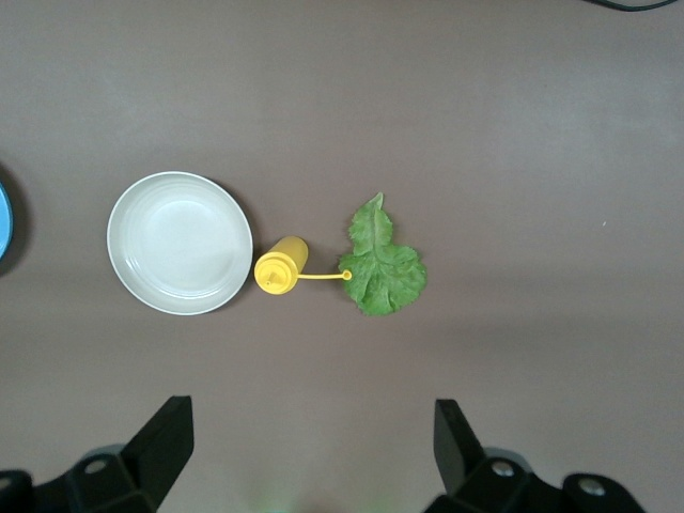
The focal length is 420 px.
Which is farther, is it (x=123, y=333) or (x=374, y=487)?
(x=374, y=487)

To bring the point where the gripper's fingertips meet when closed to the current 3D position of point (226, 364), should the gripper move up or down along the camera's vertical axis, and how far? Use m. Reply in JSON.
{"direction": "down", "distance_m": 0.101}

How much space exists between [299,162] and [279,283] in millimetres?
200

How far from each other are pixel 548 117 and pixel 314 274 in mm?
383

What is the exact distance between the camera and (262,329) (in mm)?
611

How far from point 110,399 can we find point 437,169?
59.8 cm

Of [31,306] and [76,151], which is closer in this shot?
[76,151]

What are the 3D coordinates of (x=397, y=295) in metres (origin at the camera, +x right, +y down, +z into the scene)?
(0.075, 0.053, 0.592)

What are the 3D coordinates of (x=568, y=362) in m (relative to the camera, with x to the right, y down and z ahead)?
(0.338, 0.158, 0.621)

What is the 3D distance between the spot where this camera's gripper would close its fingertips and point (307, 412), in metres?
0.509

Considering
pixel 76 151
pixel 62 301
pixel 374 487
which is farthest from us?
pixel 374 487

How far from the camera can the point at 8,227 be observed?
0.564m

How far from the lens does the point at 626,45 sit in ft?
1.744

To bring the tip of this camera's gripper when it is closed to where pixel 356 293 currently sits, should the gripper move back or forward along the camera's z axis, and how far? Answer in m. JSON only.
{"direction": "forward", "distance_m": 0.416}

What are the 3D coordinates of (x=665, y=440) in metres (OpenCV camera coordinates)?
(0.506, 0.288, 0.648)

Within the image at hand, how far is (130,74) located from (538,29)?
53.3 cm

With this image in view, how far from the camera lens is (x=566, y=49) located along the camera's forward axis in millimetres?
533

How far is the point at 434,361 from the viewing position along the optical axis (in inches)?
24.46

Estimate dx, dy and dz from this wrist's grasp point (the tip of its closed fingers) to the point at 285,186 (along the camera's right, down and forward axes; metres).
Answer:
(-0.070, -0.158, 0.405)

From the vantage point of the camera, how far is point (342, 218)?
57.9 cm

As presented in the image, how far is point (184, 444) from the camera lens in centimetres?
14.3

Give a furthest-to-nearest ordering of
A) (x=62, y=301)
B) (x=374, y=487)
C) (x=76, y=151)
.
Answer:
(x=374, y=487) → (x=62, y=301) → (x=76, y=151)

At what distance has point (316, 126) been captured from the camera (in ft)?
1.812

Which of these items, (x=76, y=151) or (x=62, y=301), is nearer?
(x=76, y=151)

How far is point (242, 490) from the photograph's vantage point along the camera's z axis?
666mm

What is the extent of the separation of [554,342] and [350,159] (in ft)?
1.328

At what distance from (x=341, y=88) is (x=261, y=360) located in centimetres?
40.4
